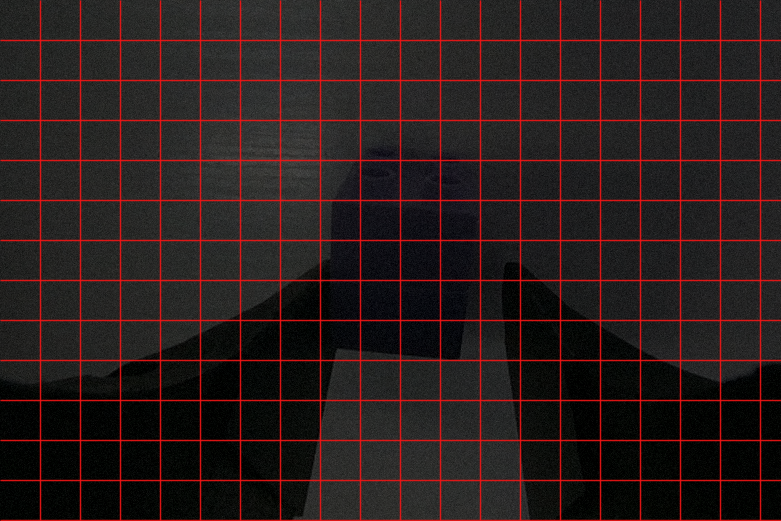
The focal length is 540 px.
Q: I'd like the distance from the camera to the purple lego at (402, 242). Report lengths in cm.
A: 11.7 cm
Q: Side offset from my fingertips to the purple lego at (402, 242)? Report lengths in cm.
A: left: 0.3 cm
